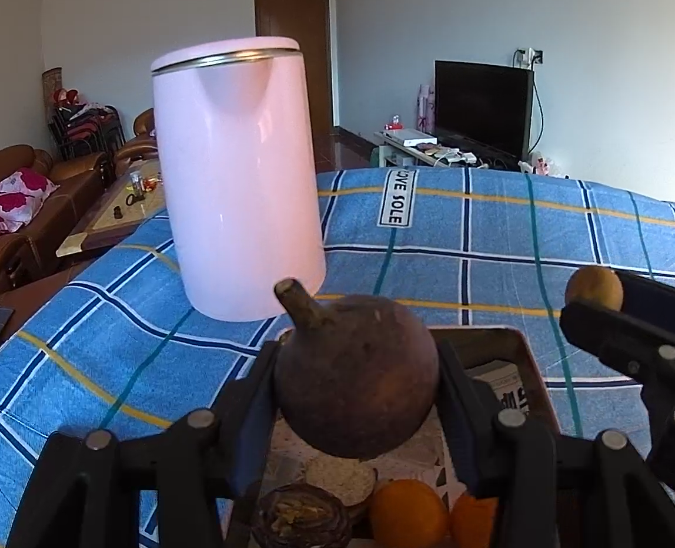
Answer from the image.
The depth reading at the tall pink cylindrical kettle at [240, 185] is 9.5 inches.
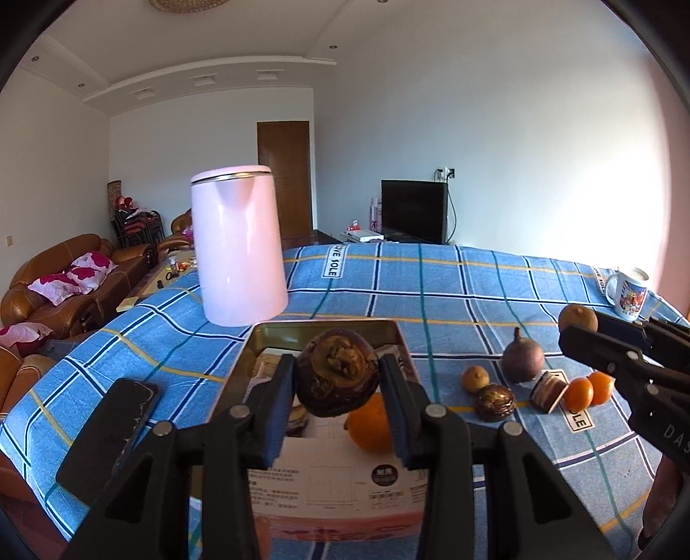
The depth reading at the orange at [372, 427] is 6.5 inches.
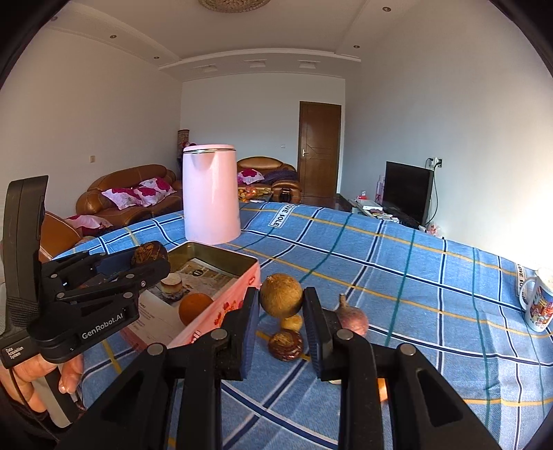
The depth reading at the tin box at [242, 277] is 10.3 inches.
